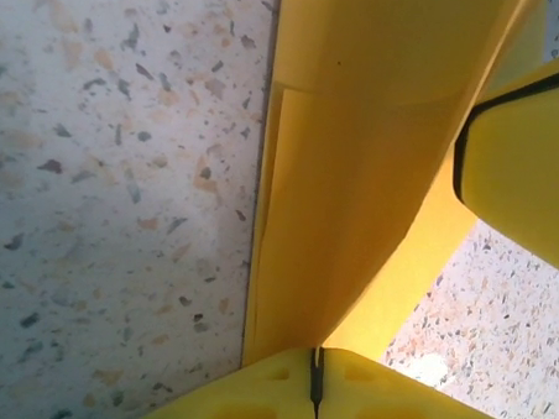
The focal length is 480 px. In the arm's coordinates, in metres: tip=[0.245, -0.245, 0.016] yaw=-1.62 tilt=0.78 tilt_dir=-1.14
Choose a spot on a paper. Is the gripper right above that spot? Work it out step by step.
Paper: pixel (349, 150)
Where the gripper would land: (295, 362)
Gap right in the picture ≈ 0.004 m
Gap up in the picture ≈ 0.043 m
Picture right, in the arm's axes = (cos(yaw), sin(yaw)) = (cos(-1.62), sin(-1.62)) = (-0.049, -0.999)
Picture up, in the arm's axes = (-sin(yaw), cos(yaw)) = (0.999, -0.049)
Move = gap right · picture right + gap up · picture up = 0.004 · (-0.049, -0.999) + 0.043 · (0.999, -0.049) = (0.043, -0.006) m
Target = tip + move = (0.245, -0.245) + (0.043, -0.006) = (0.288, -0.251) m
Length of the move = √(0.043² + (-0.006)²) = 0.043 m
Lined up (within 0.02 m)? 0.043 ≥ 0.02, so no
